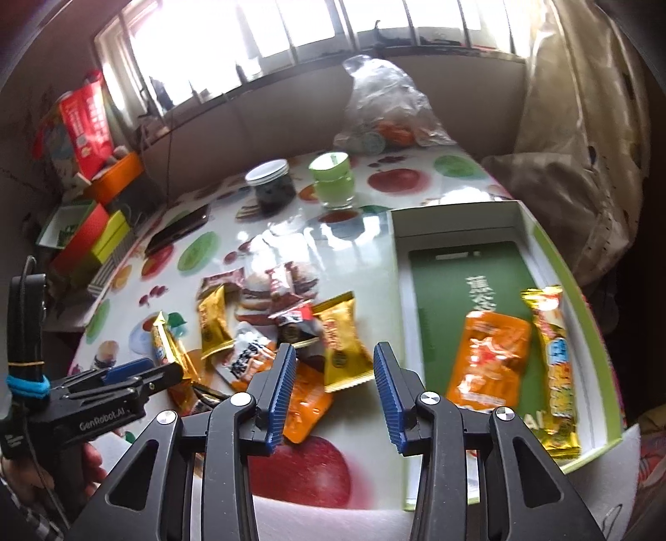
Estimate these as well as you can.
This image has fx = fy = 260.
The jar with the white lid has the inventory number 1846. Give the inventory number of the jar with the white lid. 1846
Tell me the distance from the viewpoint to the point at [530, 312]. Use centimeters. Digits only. 16.3
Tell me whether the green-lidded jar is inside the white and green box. No, it isn't.
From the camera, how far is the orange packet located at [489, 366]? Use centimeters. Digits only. 14.4
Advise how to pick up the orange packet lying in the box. Grip it gently, without squeezing hard.
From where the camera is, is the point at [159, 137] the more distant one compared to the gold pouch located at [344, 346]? Yes.
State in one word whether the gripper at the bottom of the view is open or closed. Open
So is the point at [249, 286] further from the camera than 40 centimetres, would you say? No.
